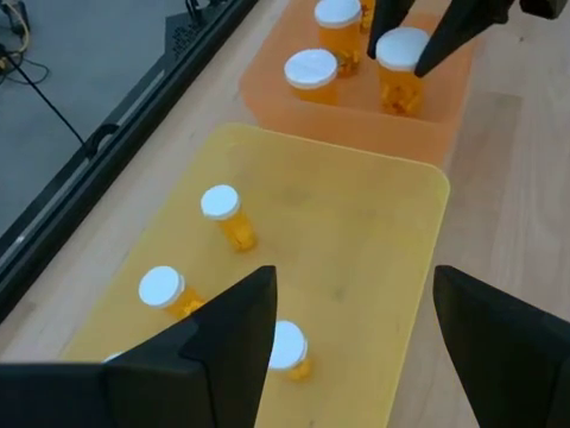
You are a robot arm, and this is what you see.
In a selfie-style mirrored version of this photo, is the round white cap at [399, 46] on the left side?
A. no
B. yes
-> B
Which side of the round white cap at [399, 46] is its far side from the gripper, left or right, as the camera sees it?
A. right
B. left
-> A
